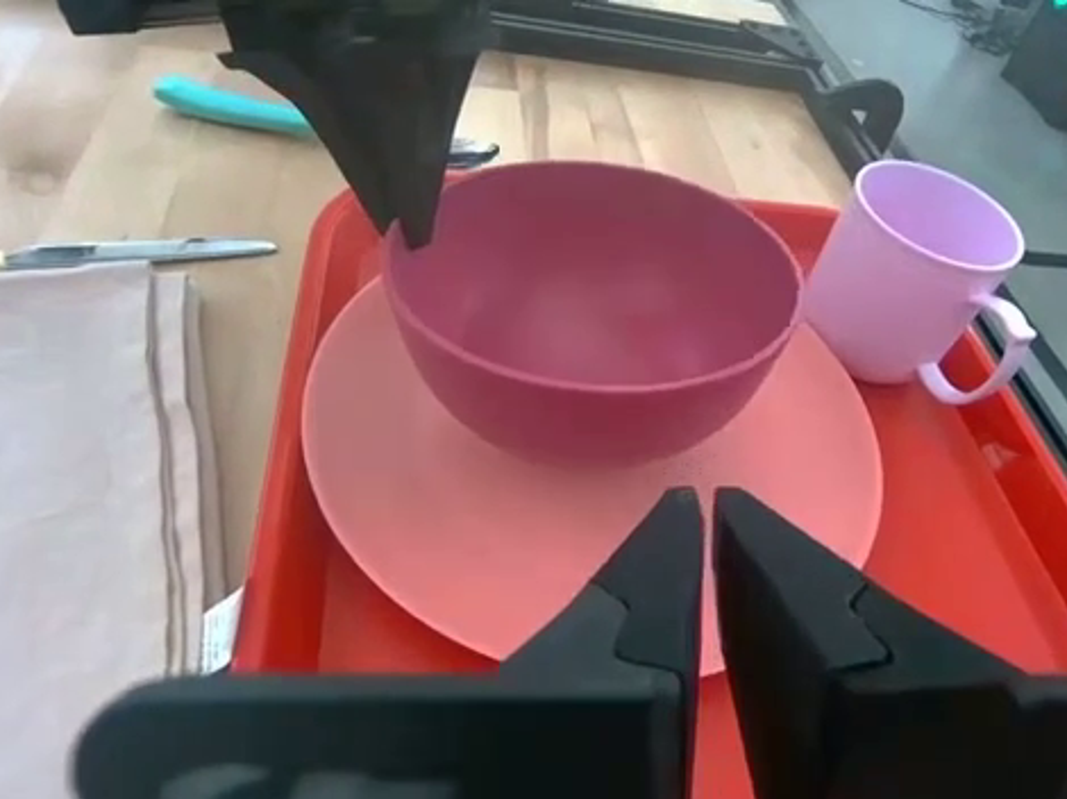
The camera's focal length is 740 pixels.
> To put the mug at the napkin located at [66, 486], which way in the frame must it move? Answer with up or down.
down
> For the teal handle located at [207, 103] to reach the mug, which vertical direction in the image does it need to move?
down
> Horizontally in the photo, is the path from the teal handle to the mug to the right or to the left?
right
> Does the mug span less than 20 cm in width?
Yep
> hey, in this photo is the napkin located at [66, 486] on the left or right side of the mug?
left
> In camera depth, does carrying the teal handle to the napkin located at [66, 486] take it farther from the lens or closer to the lens?
closer
